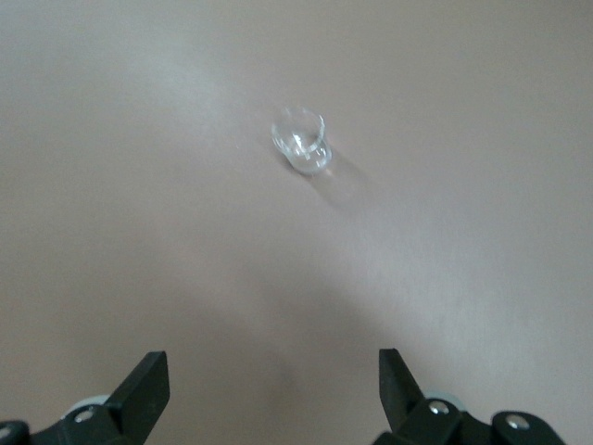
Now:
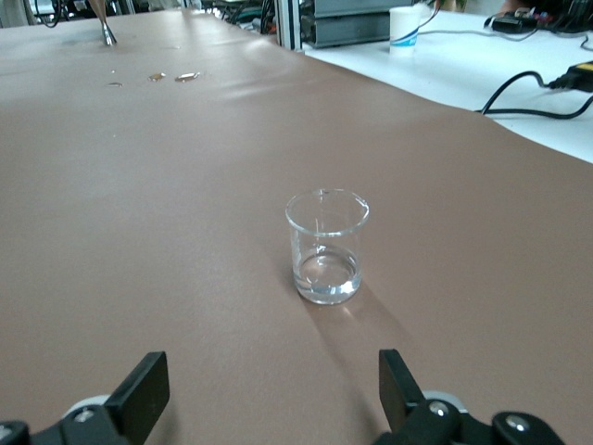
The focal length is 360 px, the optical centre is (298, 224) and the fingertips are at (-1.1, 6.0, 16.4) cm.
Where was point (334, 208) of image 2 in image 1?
[301, 120]
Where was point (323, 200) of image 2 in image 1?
[292, 115]
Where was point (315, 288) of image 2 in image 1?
[306, 167]
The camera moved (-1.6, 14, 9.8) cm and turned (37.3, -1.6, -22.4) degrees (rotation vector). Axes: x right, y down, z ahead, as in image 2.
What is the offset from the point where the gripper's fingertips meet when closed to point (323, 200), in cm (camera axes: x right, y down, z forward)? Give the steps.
In image 1: (292, 115)
Lens distortion: small
With the camera's turn undone = (292, 115) rotated by (-37.3, 1.6, 22.4) degrees = (297, 360)
Disparity in y = 360 - 200 = 160 px
Pixels from centre = 360 - 224 = 136 px
Depth = (focal length × move down - pixels from centre × move ahead) / disparity = (360 × 14 - 136 × 9.8) / 160 = (5040 - 1332.8) / 160 = 3707.2 / 160 = 23.2 cm
Right of the camera = (x - centre x) × depth / focal length = (323 - 298) × 23.2 / 360 = 1.6 cm
Down from the camera = (y - centre y) × depth / focal length = (200 - 224) × 23.2 / 360 = -1.5 cm
From the fingertips = (right, down, depth) - fingertips = (1.6, -1.5, 23.2) - (-1.1, 6.0, 16.4) = (2.7, -7.5, 6.8) cm
Between the fingers? no
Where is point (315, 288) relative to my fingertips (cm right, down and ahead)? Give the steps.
In image 1: (306, 167)
Lens distortion: small
With the camera's turn undone = (306, 167) rotated by (-37.3, 1.6, 22.4) degrees = (291, 422)
Disparity in y = 422 - 288 = 134 px
Pixels from centre = 422 - 224 = 198 px
Depth = (focal length × move down - pixels from centre × move ahead) / disparity = (360 × 14 - 198 × 9.8) / 134 = (5040 - 1940.4) / 134 = 3099.6 / 134 = 23.1 cm
Right of the camera = (x - centre x) × depth / focal length = (315 - 298) × 23.1 / 360 = 1.1 cm
Down from the camera = (y - centre y) × depth / focal length = (288 - 224) × 23.1 / 360 = 4.1 cm
From the fingertips = (right, down, depth) - fingertips = (1.1, 4.1, 23.1) - (-1.1, 6.0, 16.4) = (2.2, -1.9, 6.7) cm
Between the fingers? no
